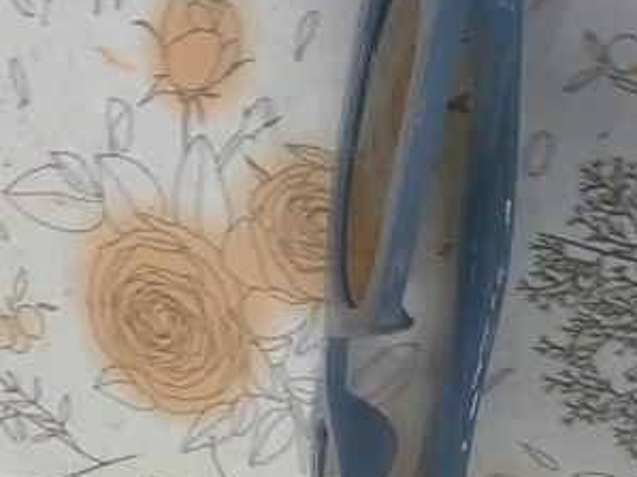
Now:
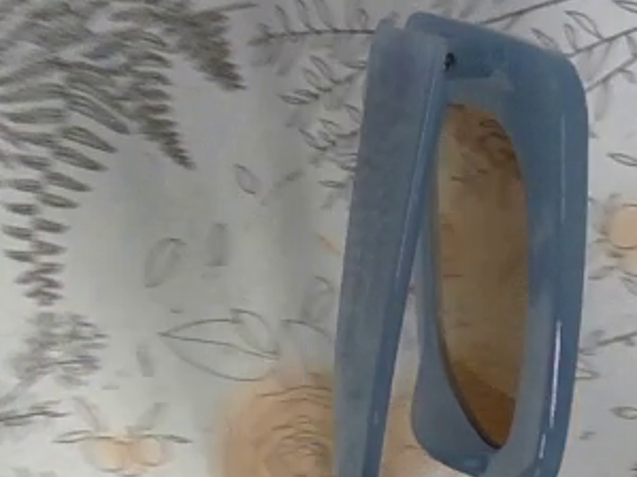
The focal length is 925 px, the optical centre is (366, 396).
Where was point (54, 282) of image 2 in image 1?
out of view
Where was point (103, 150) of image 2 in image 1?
out of view
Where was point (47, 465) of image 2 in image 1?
out of view
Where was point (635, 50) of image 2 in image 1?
out of view
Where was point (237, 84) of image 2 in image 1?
out of view
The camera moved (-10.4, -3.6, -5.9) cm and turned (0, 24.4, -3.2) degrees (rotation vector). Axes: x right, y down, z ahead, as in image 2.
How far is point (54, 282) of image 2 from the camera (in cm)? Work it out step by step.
Same point in image 1: out of view, so can't triangulate
Depth ≈ 20.2 cm
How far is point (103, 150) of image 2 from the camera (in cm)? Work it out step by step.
Same point in image 1: out of view, so can't triangulate
Depth ≈ 19.1 cm
